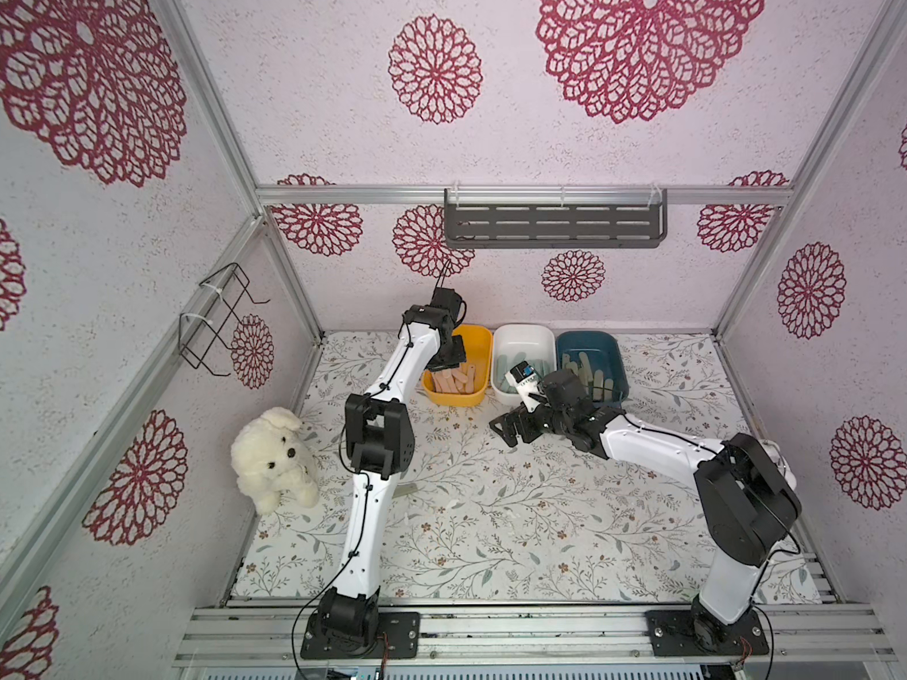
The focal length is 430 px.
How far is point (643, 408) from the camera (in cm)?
107.6
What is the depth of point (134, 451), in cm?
65.6
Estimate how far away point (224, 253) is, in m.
0.867
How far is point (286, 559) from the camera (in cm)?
84.2
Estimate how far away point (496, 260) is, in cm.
110.5
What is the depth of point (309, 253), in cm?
107.3
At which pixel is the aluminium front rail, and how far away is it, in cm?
(291, 632), 70.0 cm
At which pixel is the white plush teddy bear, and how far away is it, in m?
(272, 458), 0.785 m
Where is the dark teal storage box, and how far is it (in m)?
(604, 349), 1.163 m
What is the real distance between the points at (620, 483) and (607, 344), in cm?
38.2
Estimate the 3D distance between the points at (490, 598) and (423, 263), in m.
0.794
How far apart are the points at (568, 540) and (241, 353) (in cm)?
80.5
